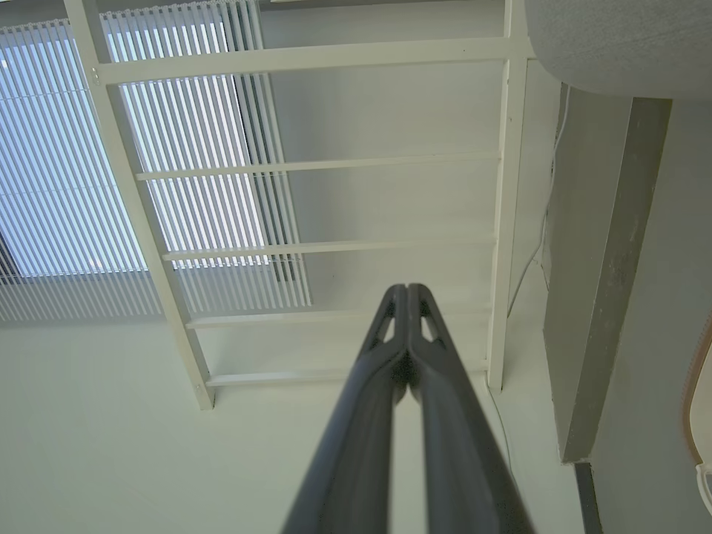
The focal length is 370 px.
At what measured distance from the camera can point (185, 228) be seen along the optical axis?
40.53 inches

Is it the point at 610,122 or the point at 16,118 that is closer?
the point at 610,122

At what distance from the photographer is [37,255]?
4.424ft

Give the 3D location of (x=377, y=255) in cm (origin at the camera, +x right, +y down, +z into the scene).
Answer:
(7.1, -3.5, 115.4)

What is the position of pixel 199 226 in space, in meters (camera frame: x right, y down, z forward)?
(-0.418, -0.109, 1.024)

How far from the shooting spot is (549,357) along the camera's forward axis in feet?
3.307

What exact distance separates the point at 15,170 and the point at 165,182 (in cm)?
66.6

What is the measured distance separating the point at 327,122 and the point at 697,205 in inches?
33.55

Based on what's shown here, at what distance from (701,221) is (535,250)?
0.526 metres

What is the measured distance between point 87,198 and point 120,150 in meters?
0.539

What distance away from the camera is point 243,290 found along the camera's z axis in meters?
1.142

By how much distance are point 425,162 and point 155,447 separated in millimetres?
1129

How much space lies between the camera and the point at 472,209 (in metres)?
1.061

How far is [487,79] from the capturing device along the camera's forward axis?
0.917 metres

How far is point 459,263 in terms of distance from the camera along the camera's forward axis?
1136 mm

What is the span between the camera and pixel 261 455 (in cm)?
107.1

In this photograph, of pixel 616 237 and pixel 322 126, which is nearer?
pixel 616 237

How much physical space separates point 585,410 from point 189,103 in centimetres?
123.8

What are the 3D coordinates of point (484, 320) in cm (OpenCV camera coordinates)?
(39.7, 16.4, 107.5)

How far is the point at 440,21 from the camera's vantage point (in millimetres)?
880
